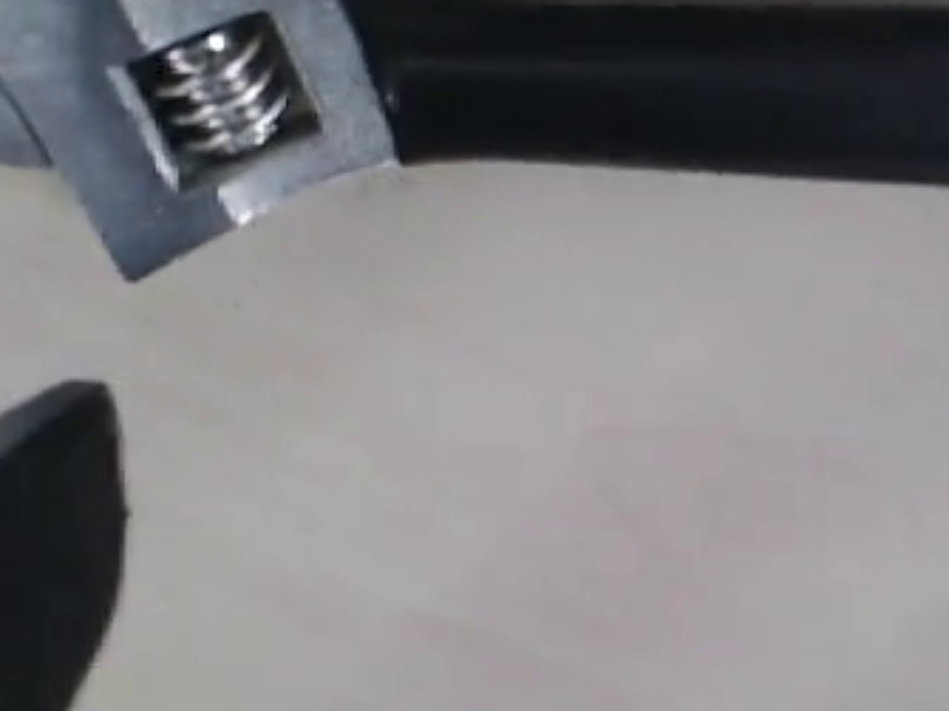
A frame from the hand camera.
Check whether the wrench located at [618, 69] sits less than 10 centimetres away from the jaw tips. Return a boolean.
True
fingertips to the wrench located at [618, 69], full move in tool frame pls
Right 0.3 centimetres, up 2.9 centimetres and forward 4.4 centimetres
